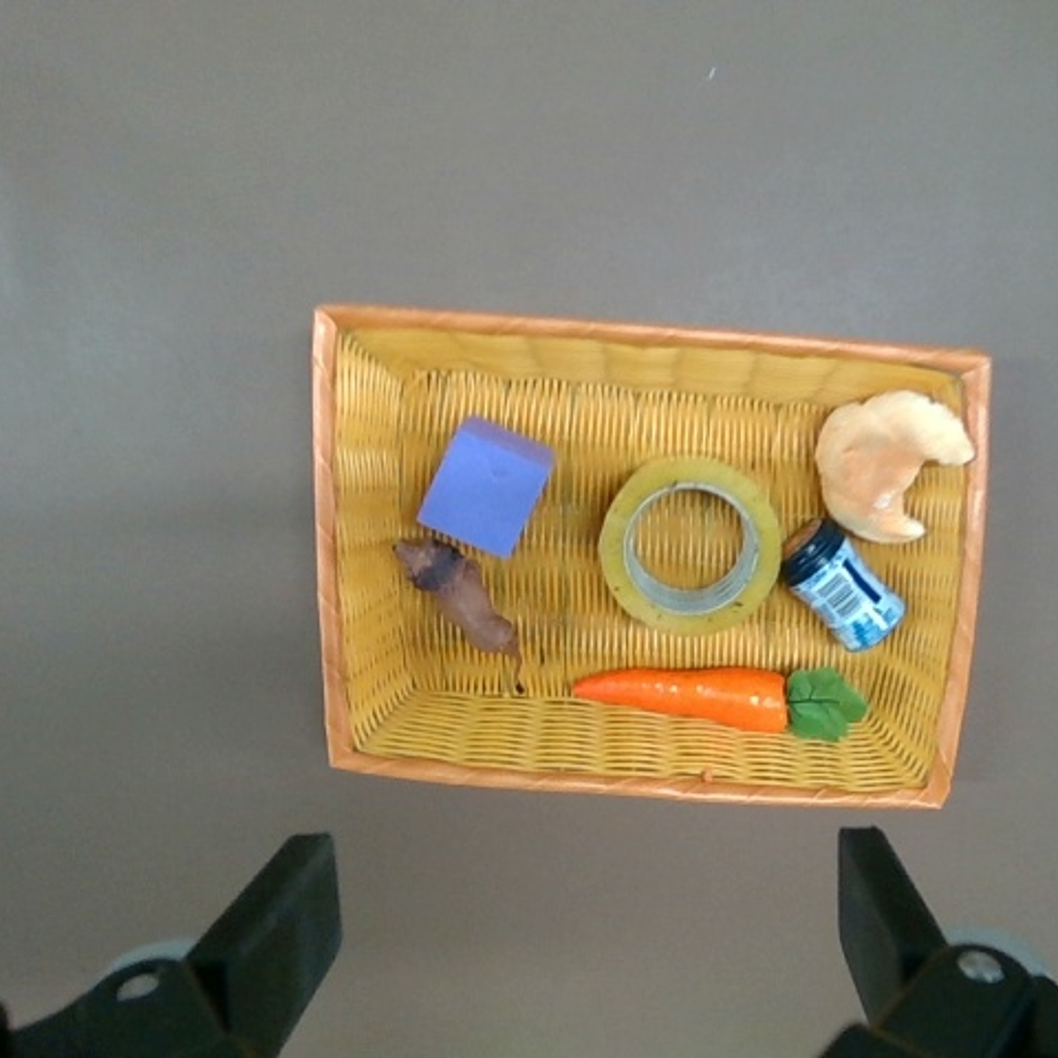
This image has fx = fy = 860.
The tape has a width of 11.0 cm.
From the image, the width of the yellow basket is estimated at 39.0 cm.
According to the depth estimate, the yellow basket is 56.1 cm from the camera.
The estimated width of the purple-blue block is 5.8 cm.
